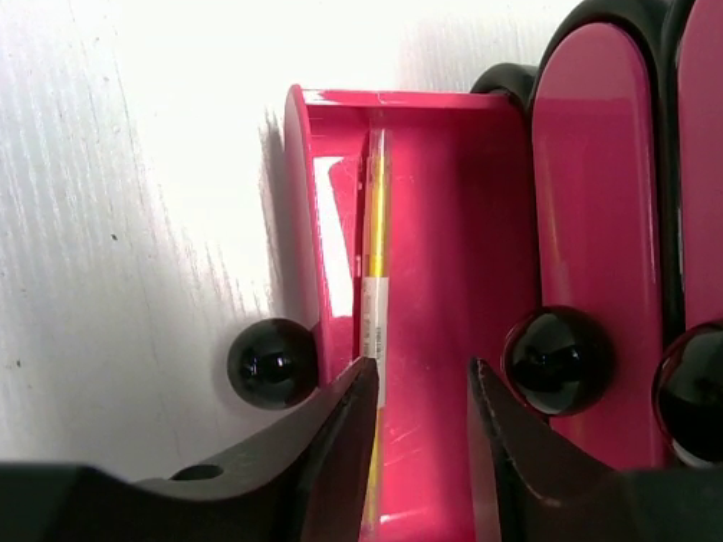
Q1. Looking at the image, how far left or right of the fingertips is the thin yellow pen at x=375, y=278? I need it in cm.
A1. 2.0 centimetres to the left.

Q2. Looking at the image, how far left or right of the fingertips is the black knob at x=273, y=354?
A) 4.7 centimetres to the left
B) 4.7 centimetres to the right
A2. A)

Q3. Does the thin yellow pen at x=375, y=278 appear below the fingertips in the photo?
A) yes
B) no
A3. B)

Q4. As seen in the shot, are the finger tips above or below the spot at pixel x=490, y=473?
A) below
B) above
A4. B)

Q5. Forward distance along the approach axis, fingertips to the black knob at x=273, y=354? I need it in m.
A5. 0.018 metres.

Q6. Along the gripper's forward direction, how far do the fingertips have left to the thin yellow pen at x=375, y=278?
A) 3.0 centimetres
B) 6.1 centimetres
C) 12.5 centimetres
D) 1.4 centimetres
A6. B)

